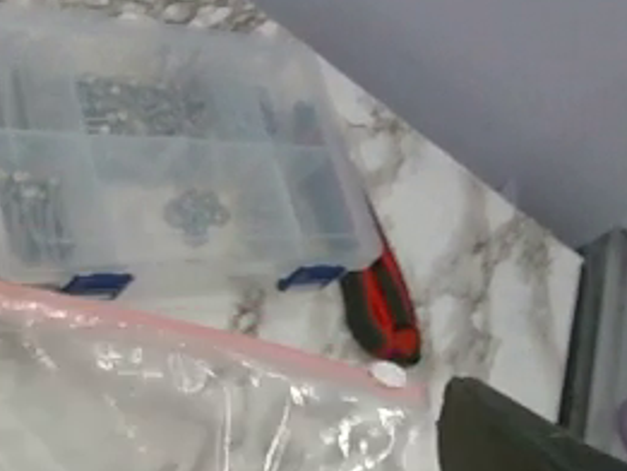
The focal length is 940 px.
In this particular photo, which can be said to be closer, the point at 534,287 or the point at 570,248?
the point at 534,287

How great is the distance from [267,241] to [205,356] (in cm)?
6.3

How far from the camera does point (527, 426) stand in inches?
4.70

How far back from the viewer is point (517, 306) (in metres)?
0.601

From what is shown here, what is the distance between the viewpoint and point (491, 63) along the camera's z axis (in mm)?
620

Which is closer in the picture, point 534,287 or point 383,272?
point 383,272

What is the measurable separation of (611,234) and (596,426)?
0.164 m

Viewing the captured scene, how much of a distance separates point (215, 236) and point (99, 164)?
0.204 ft

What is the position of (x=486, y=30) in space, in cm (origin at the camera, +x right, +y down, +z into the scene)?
(10.5, -12.6, 60.5)

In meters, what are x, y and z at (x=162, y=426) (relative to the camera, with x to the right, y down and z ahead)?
(-0.068, 0.086, 0.415)

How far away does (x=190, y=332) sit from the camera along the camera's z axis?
0.449 meters

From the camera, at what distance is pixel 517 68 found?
61.9 cm

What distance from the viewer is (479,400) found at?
0.434ft

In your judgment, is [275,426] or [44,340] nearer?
[44,340]

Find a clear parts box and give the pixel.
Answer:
[147,152]

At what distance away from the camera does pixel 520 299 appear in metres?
0.606

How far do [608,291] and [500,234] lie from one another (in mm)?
91

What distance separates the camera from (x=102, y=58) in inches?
17.07
